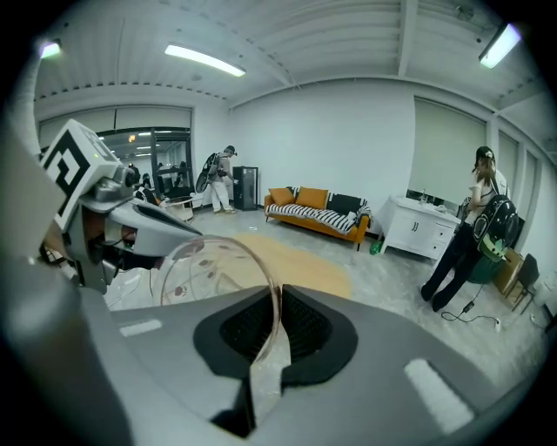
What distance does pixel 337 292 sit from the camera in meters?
0.613

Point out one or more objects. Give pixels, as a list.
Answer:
- clear glass bowl [218, 270]

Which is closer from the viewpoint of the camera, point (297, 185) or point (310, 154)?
point (310, 154)

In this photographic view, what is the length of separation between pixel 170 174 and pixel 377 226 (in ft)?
14.455

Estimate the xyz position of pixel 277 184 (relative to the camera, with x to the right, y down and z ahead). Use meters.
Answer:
(-0.108, -0.800, 2.772)

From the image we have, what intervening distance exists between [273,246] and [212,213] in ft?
7.940

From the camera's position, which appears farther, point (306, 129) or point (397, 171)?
point (306, 129)

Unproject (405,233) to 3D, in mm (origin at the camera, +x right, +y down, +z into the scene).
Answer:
(1620, 165, 1361)

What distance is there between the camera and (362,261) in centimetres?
147.4

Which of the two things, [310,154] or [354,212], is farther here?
[310,154]

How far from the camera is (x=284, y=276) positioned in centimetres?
71.7

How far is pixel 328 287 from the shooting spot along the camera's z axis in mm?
640

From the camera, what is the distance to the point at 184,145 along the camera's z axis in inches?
96.58

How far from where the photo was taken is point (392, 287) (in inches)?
41.79

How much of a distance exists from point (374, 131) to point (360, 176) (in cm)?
73.0

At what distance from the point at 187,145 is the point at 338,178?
340.6 cm

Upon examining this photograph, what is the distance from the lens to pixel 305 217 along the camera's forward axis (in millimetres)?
1931

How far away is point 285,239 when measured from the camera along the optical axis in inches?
76.05
